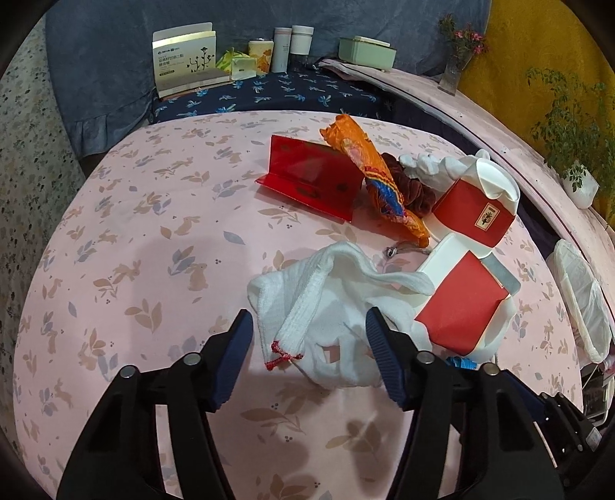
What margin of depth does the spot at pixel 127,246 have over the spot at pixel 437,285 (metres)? Roughly 0.027 metres
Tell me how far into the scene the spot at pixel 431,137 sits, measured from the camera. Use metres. Roughly 0.384 metres
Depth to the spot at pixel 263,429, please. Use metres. Roughly 0.104 metres
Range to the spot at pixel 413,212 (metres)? Roughly 0.197 metres
